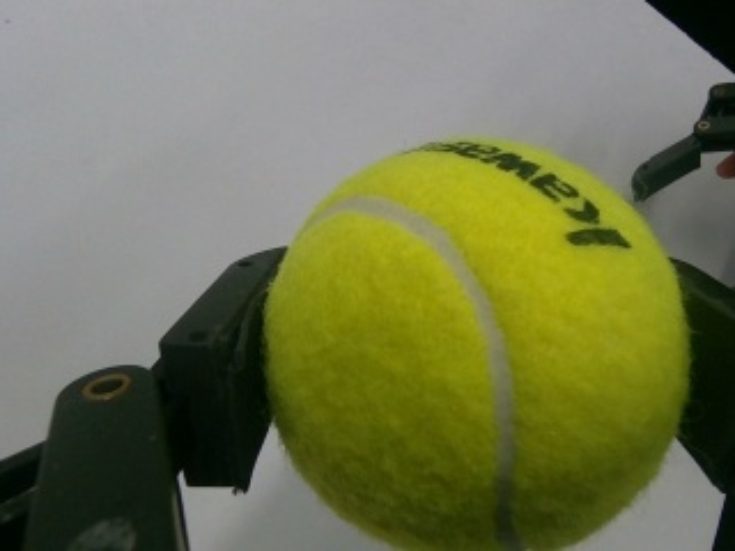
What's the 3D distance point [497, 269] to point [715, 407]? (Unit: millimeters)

Close to 54 mm.

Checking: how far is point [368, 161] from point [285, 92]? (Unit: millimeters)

Roughly 59 mm in a straight line.

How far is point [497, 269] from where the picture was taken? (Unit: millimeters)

The depth is 47 mm.

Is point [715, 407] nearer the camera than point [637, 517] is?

yep

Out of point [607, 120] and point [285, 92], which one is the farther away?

Point [607, 120] is further.

